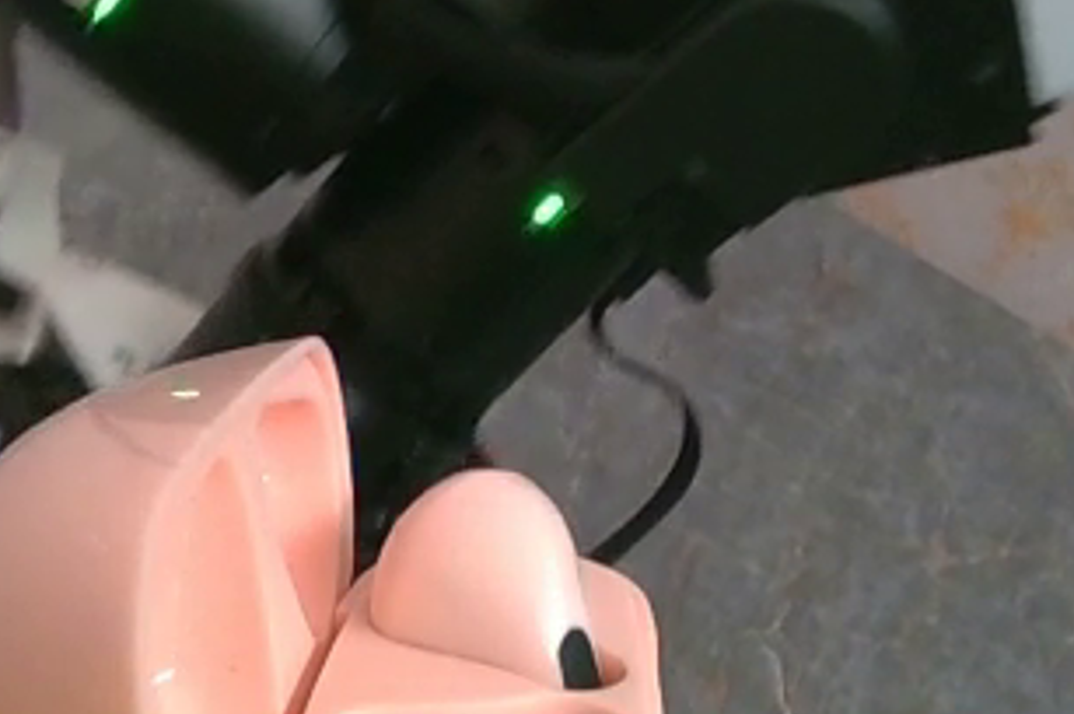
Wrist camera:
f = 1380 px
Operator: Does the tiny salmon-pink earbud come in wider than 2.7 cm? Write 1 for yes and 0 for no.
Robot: 0
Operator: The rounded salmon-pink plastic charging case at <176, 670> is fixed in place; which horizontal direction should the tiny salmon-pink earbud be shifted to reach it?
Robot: left
